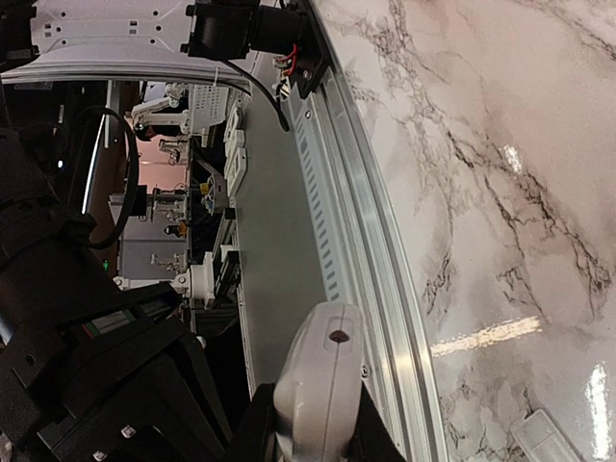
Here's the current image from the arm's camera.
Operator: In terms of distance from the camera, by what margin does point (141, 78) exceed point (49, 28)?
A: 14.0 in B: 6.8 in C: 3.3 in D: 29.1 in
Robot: A
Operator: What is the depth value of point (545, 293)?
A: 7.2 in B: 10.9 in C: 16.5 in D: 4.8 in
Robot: D
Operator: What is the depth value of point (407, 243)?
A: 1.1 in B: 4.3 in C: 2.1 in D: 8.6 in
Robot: D
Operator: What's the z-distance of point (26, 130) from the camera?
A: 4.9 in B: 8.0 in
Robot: A
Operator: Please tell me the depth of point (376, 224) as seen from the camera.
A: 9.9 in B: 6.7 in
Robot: A
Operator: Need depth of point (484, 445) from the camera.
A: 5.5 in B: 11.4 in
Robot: A
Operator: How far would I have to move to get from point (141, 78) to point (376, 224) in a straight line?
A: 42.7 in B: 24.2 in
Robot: B
